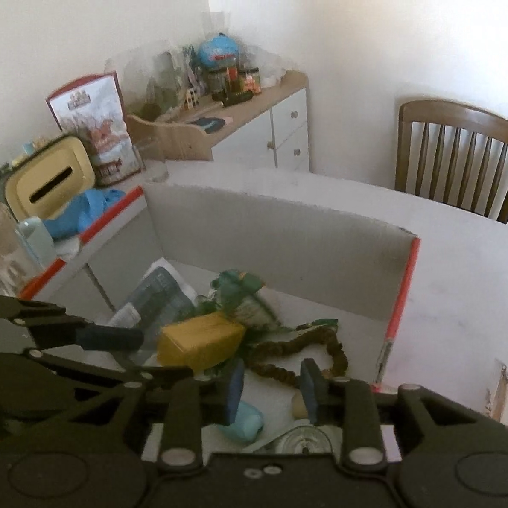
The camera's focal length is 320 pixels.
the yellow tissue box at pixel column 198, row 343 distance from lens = 22cm
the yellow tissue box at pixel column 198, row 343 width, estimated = 4cm
